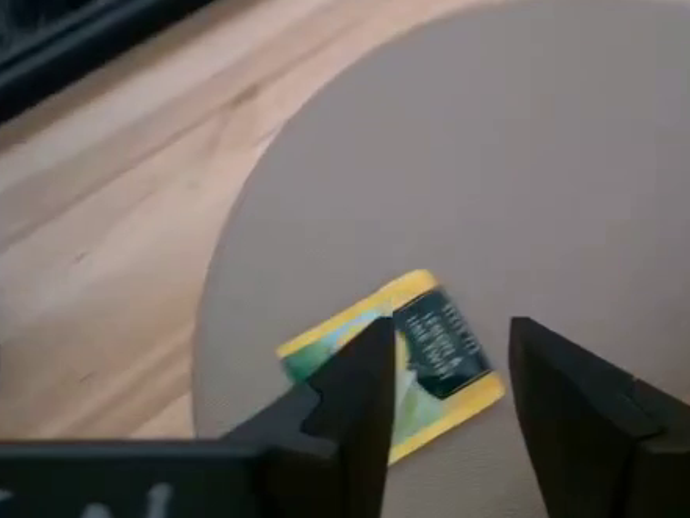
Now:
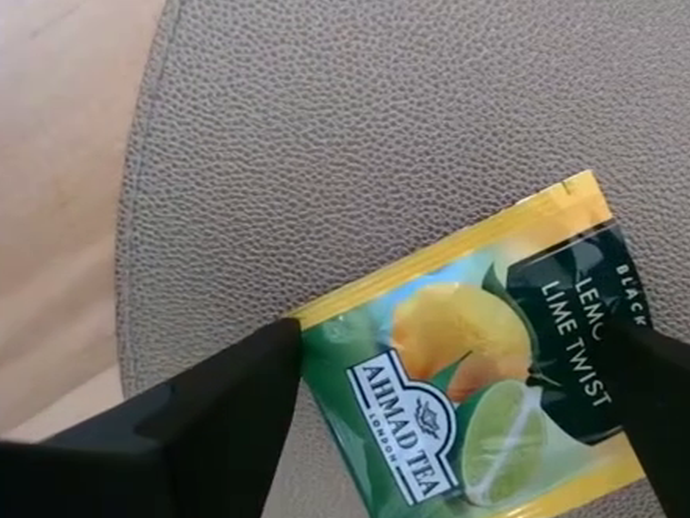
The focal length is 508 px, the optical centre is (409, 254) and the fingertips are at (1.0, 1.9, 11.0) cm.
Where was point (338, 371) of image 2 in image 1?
[307, 374]
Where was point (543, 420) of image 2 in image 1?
[418, 388]
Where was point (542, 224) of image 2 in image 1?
[403, 291]
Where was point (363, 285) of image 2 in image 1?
[316, 330]
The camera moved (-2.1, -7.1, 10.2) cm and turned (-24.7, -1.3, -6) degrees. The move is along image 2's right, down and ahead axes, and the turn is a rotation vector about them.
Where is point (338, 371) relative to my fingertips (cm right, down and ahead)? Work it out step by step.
In image 1: (307, 374)
Lens distortion: small
Without the rotation = (307, 374) rotated by (24.7, 1.3, 6) degrees = (319, 141)
Shift in y = 141 − 371 = -230 px
Pixels from centre = 141 − 254 = -113 px
Depth = (focal length × move down − pixels from centre × move ahead) / shift = (508 × (-7.1) − (-113) × 10.2) / (-230) = (-3606.8 − (-1152.6)) / (-230) = -2454.2 / (-230) = 10.7 cm
Right of the camera = (x − centre x) × depth / focal length = (338 − 409) × 10.7 / 508 = -1.5 cm
Down from the camera = (y − centre y) × depth / focal length = (371 − 254) × 10.7 / 508 = 2.5 cm
Offset = (right, down, depth) − fingertips = (-1.5, 2.5, 10.7) − (1.0, 1.9, 11.0) = (-2.5, 0.6, -0.3) cm
Between the fingers? maybe
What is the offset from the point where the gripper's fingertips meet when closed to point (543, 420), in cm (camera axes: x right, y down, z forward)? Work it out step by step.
In image 1: (418, 388)
Lens distortion: small
Without the rotation = (418, 388) rotated by (24.7, 1.3, 6) degrees = (427, 166)
Shift in y = 166 − 420 = -254 px
Pixels from centre = 166 − 254 = -88 px
Depth = (focal length × move down − pixels from centre × move ahead) / shift = (508 × (-7.1) − (-88) × 10.2) / (-254) = (-3606.8 − (-897.6)) / (-254) = -2709.2 / (-254) = 10.7 cm
Right of the camera = (x − centre x) × depth / focal length = (543 − 409) × 10.7 / 508 = 2.8 cm
Down from the camera = (y − centre y) × depth / focal length = (420 − 254) × 10.7 / 508 = 3.5 cm
Offset = (right, down, depth) − fingertips = (2.8, 3.5, 10.7) − (1.0, 1.9, 11.0) = (1.8, 1.6, -0.3) cm
Between the fingers? maybe
